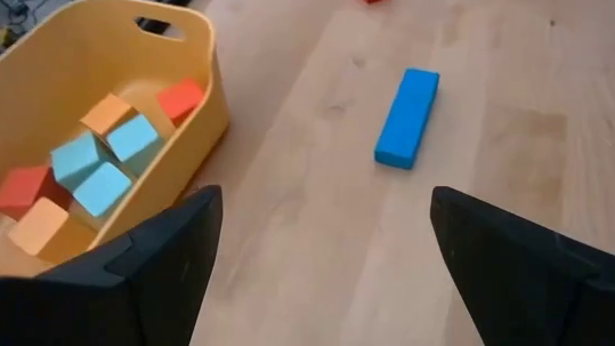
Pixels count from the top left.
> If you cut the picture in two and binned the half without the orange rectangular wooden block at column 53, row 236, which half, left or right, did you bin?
Right
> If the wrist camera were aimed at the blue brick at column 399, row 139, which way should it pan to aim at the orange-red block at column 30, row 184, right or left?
Left
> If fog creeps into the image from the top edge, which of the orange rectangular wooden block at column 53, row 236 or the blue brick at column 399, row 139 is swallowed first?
The blue brick
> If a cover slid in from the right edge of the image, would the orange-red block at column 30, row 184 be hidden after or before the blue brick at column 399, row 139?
After
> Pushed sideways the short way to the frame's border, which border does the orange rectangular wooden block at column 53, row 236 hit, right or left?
Left
